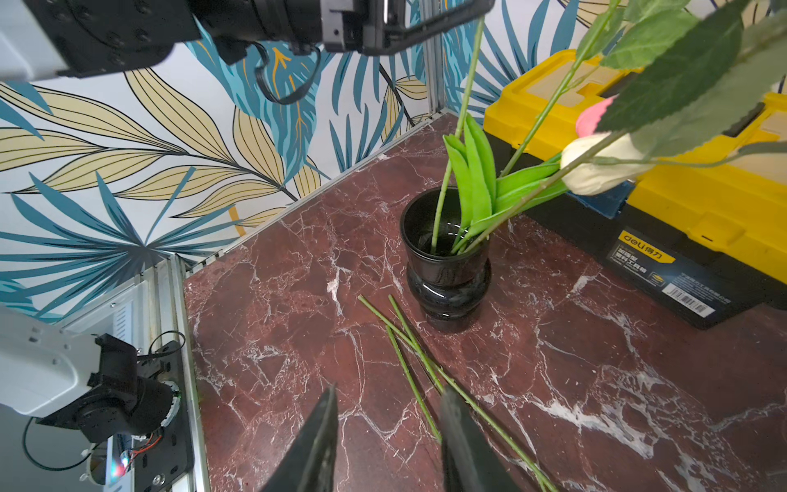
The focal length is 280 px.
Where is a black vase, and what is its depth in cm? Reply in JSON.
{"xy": [446, 281], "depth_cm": 28.7}
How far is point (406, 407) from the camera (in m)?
0.355
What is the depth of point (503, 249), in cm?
45.2
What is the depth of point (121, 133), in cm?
45.5
